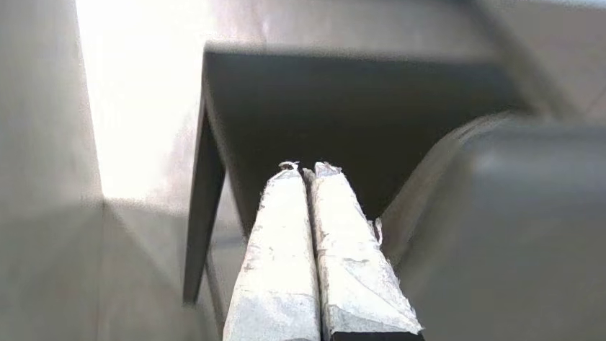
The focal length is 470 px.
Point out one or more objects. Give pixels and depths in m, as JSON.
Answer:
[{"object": "backrest", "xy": [558, 246], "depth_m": 0.193}]

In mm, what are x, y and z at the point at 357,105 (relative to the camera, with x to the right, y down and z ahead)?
(61, -73, 547)

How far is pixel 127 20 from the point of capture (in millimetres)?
1567

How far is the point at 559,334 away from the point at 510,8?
190.5cm

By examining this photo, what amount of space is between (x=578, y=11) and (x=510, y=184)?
1.774 metres

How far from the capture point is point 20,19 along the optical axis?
0.386m

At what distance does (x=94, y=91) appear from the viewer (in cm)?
130.6

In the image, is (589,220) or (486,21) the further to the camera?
(486,21)

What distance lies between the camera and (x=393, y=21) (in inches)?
80.30

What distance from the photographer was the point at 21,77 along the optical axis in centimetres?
38.6

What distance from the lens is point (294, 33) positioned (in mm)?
1789

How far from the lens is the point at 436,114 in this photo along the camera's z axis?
570mm

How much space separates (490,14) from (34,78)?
196.8cm

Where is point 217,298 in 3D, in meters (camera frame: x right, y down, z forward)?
(-0.182, 0.270, 0.963)

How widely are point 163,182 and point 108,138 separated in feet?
0.670

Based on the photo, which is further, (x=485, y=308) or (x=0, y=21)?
(x=0, y=21)

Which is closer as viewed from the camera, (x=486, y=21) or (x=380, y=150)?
(x=380, y=150)

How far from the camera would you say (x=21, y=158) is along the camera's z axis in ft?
1.246
